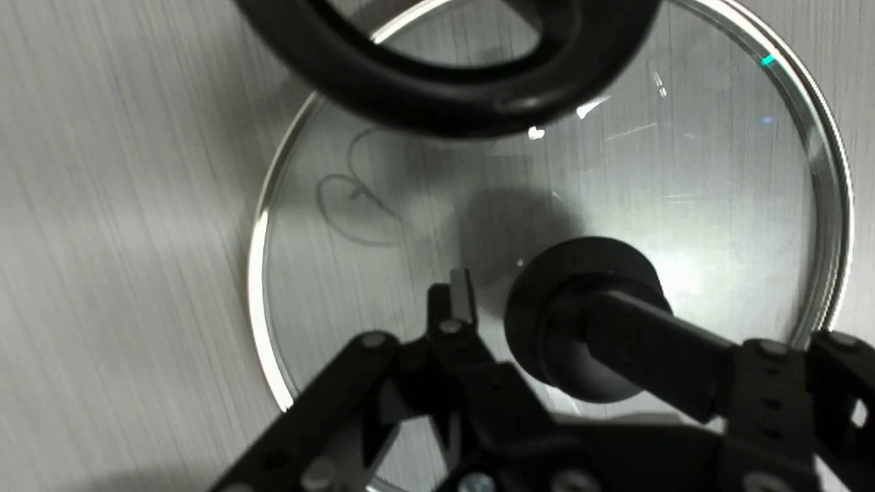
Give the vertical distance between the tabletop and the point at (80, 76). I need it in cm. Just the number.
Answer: 0.0
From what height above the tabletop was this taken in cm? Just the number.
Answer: 19.7
